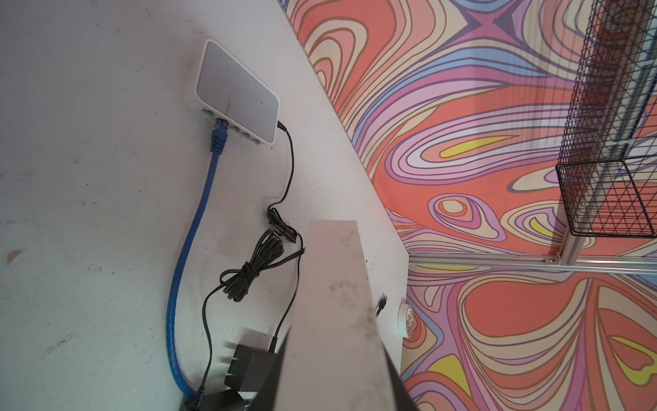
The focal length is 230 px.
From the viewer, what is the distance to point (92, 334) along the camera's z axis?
6.39 inches

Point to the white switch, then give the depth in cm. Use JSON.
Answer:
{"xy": [234, 94], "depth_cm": 25.2}

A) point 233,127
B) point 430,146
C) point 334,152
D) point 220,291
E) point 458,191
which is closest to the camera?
point 220,291

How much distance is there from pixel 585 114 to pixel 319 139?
0.462 metres

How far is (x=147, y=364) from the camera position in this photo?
0.611 ft

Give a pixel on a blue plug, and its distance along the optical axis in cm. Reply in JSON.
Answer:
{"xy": [220, 132], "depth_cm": 24.1}

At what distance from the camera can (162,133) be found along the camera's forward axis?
209 millimetres

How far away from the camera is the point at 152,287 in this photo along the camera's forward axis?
0.193 m

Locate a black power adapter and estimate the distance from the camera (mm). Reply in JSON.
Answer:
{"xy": [249, 366], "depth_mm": 234}

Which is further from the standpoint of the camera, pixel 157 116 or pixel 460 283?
pixel 460 283

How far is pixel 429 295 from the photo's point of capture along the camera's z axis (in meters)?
0.821

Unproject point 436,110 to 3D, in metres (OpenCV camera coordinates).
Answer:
(0.218, -0.176, 0.474)

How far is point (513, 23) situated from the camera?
1.139 ft

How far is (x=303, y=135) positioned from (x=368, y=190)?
265 millimetres

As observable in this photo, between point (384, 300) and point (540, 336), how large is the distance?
442mm

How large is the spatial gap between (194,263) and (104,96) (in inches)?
5.76

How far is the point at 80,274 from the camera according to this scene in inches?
6.28

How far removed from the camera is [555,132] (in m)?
0.448

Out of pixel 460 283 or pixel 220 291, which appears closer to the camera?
pixel 220 291

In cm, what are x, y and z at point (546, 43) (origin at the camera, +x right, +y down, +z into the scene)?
(33.5, -22.9, 35.5)
